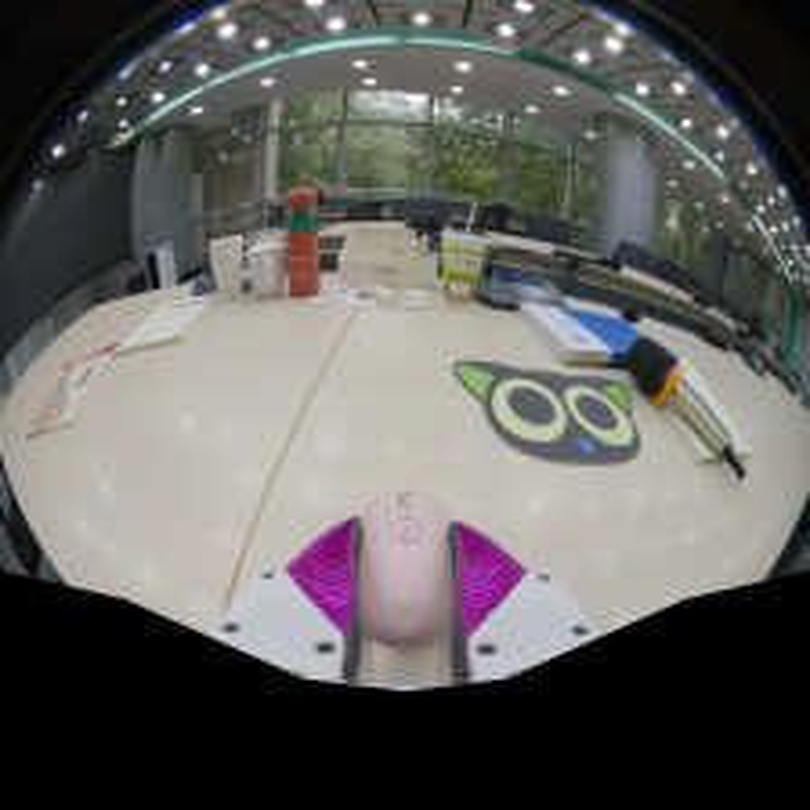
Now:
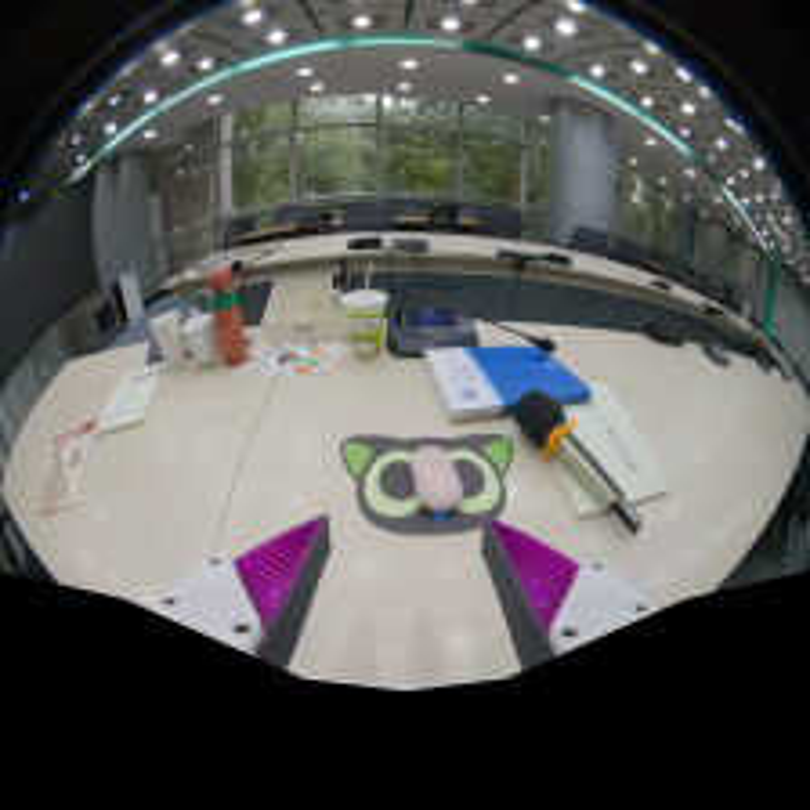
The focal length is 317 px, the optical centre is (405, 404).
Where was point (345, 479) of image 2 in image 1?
[466, 399]
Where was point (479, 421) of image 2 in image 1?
[590, 366]
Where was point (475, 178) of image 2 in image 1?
[516, 192]
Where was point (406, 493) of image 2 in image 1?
[545, 418]
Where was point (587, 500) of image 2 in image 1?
[703, 446]
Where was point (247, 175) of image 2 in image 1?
[290, 168]
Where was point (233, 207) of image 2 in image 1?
[277, 194]
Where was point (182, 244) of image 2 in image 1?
[221, 226]
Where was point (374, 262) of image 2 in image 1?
hidden
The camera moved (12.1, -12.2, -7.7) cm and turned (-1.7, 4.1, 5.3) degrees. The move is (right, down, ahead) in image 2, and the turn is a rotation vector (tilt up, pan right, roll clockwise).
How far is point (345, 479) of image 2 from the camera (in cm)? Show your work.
Same point in image 1: (466, 399)
Lens distortion: small
Without the rotation = (466, 399) rotated by (1.7, -4.1, -5.3) degrees = (442, 385)
Disparity in x = 442 − 345 = 97 px
Pixels from centre = 442 − 405 = 37 px
Depth = (focal length × move right − pixels from centre × move ahead) / disparity = (317 × 12.1 − 37 × (-7.7)) / 97 = (3835.7 − (-284.9)) / 97 = 4120.6 / 97 = 42.5 cm
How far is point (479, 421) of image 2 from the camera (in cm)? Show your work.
Same point in image 1: (590, 366)
Lens distortion: too large to triangulate
Estimated depth ≈ 51.6 cm
